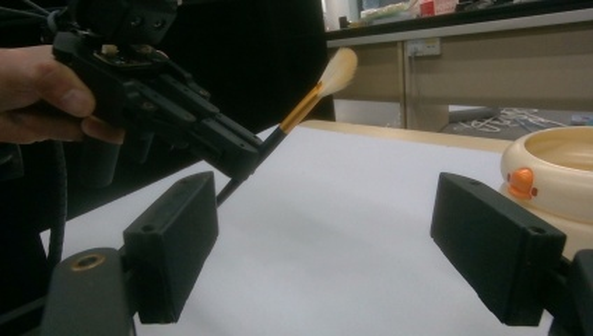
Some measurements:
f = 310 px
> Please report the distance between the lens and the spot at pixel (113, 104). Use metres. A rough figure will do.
0.17
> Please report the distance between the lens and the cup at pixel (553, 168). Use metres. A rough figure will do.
0.20
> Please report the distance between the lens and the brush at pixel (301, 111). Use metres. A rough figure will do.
0.18
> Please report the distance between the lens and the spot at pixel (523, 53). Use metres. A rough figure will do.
1.32
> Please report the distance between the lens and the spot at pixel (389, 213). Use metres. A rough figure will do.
0.35
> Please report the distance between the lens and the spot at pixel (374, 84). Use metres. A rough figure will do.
1.83
